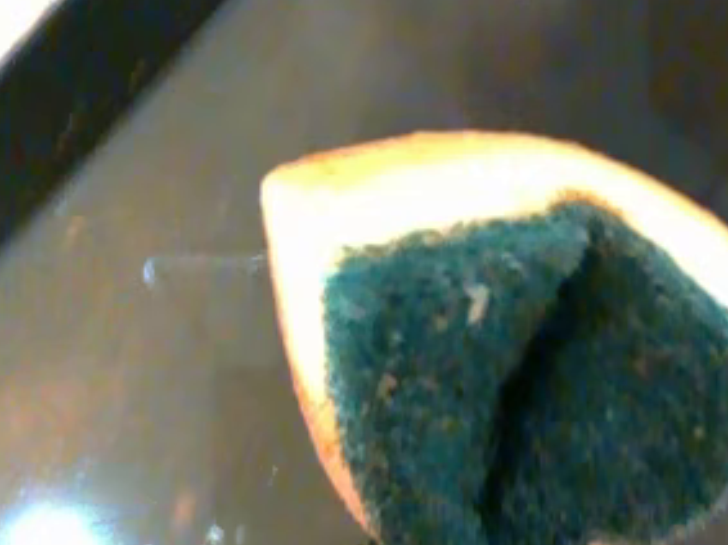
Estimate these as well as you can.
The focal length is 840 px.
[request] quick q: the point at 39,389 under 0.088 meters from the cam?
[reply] nope
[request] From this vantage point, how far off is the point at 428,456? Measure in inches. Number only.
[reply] 2.8
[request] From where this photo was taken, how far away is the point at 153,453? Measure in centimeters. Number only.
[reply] 17.1
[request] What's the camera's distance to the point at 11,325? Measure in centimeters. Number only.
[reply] 16.9
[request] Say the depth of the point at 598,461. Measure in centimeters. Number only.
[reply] 7.3
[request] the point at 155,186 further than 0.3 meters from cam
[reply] nope
